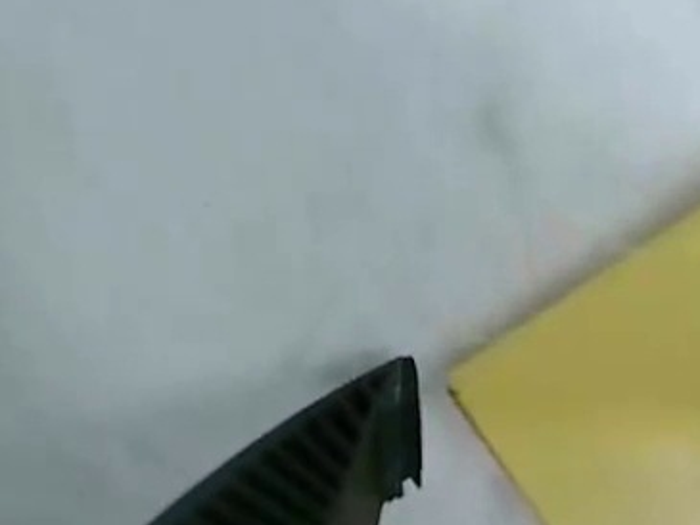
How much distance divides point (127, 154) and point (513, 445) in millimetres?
72

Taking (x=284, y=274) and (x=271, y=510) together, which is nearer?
(x=271, y=510)

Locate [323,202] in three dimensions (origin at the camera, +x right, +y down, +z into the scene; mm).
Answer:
(-4, -9, 132)

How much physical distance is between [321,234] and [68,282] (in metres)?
0.040

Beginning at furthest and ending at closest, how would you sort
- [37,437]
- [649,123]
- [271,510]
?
[37,437]
[649,123]
[271,510]

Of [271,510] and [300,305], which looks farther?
[300,305]

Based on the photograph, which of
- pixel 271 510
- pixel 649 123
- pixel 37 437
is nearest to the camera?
pixel 271 510

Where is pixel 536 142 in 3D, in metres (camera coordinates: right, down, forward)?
(0.027, -0.018, 0.125)

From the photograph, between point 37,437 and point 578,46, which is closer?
point 578,46

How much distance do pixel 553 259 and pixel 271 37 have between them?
0.053m

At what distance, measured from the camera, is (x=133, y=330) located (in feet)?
0.460

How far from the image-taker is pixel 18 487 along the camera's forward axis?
0.147 meters

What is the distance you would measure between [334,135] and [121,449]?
0.061 m

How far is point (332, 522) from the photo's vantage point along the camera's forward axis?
3.83 inches

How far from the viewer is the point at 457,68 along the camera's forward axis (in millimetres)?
125

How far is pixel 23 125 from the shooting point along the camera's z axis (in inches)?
5.44

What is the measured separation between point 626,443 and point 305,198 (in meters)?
0.060

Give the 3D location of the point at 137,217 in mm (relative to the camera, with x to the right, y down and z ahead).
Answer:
(-32, -7, 137)

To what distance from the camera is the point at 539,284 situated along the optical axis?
129 mm

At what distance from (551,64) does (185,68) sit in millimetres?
54

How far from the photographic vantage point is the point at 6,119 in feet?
0.454

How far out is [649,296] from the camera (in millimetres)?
122

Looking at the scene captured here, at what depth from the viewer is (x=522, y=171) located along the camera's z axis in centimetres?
12.6
